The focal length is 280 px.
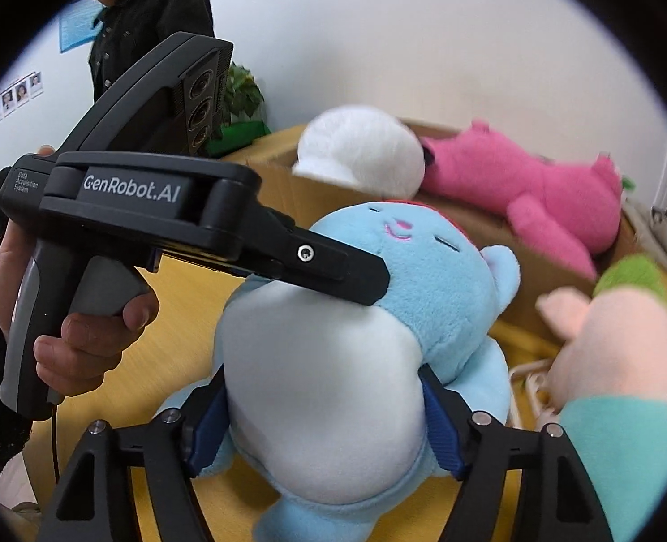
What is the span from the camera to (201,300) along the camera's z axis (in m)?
0.246

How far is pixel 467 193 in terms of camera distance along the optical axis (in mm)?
314

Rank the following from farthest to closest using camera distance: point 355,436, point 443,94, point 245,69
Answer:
point 245,69, point 443,94, point 355,436

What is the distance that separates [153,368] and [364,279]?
204 millimetres

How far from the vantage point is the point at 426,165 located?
329 mm

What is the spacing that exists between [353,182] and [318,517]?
10.95 inches

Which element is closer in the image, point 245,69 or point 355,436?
point 355,436

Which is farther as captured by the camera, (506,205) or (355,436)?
(506,205)

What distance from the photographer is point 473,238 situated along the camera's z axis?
0.176 meters

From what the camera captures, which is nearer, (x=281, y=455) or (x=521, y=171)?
(x=281, y=455)

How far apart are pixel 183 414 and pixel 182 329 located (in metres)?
0.175

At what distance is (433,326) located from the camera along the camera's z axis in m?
0.102

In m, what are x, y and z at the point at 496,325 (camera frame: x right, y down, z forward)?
(0.139, 0.045, 0.201)

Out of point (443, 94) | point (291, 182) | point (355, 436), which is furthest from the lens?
point (443, 94)

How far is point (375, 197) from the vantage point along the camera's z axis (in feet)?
0.685

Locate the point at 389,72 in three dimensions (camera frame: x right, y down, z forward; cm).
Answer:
(19.2, -67.0, 73.8)

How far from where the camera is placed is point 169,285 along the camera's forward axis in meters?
0.265

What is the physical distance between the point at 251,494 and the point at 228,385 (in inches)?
3.70

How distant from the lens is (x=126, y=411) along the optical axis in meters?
0.154

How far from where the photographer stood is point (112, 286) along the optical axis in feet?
0.304

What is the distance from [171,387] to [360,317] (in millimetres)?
174

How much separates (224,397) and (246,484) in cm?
9.0

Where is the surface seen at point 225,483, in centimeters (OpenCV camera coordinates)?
(-6.7, 13.1, 12.4)
